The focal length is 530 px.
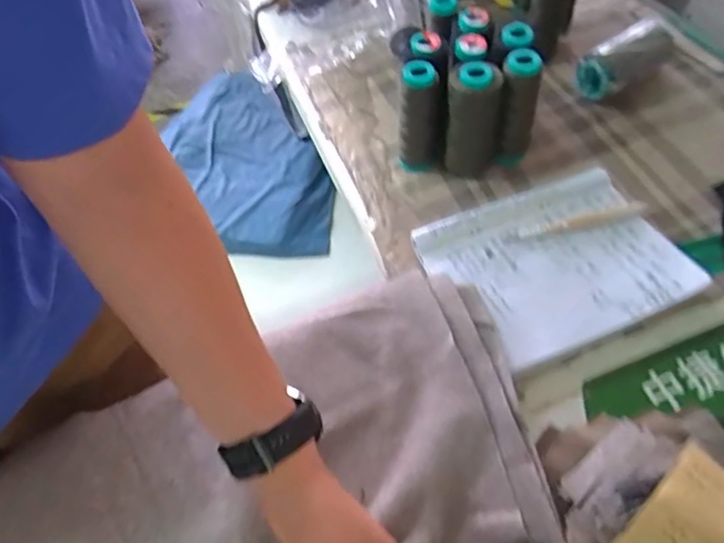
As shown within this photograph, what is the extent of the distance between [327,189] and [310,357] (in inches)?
20.94

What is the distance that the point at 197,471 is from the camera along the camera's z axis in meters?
0.408

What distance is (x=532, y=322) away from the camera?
1.532 feet

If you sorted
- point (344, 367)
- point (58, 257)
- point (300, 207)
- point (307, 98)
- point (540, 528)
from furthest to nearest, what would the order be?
point (300, 207) → point (307, 98) → point (344, 367) → point (58, 257) → point (540, 528)

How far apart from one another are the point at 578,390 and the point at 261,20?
664mm

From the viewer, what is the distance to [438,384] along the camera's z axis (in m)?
0.427

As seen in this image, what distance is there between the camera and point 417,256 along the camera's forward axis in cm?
50.3

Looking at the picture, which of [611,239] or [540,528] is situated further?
[611,239]

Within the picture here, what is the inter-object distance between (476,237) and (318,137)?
0.243 metres

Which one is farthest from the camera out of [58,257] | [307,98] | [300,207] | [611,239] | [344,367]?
[300,207]

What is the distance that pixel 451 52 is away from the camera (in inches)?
20.33

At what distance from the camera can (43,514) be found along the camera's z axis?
1.324 ft

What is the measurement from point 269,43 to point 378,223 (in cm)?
38.1

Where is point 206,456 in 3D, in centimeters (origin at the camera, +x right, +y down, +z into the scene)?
(-11.9, 14.2, 41.0)

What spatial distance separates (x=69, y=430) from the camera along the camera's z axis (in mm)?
437

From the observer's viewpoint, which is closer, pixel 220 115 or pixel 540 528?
pixel 540 528

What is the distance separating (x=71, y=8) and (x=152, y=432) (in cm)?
31.8

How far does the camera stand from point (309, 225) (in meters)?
0.916

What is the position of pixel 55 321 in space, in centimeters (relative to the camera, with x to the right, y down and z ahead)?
(-22.8, 3.7, 39.7)

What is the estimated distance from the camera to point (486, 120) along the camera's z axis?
515 mm

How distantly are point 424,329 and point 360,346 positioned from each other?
0.057 meters

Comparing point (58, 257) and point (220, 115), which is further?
point (220, 115)

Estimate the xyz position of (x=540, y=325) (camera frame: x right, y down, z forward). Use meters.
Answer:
(0.157, 0.047, 0.466)
